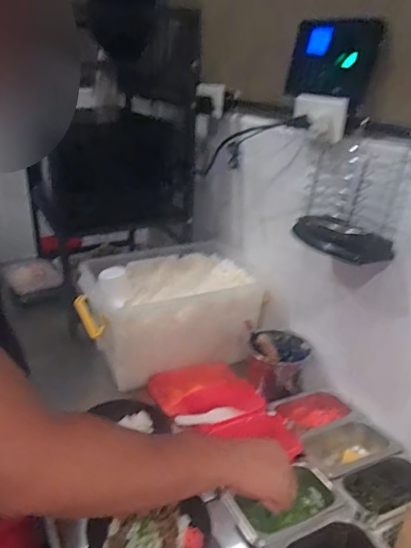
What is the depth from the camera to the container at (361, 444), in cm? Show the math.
Edges: (308, 463), (383, 433)
Actual span across the line of sight ≈ 14.9 cm
Span in the image = √((383 − 308)² + (463 − 433)²) = 81 px
Focal length ≈ 440 px
Depth = focal length × actual span ÷ span in the image = 440 × 14.9 ÷ 81 = 80.9 cm
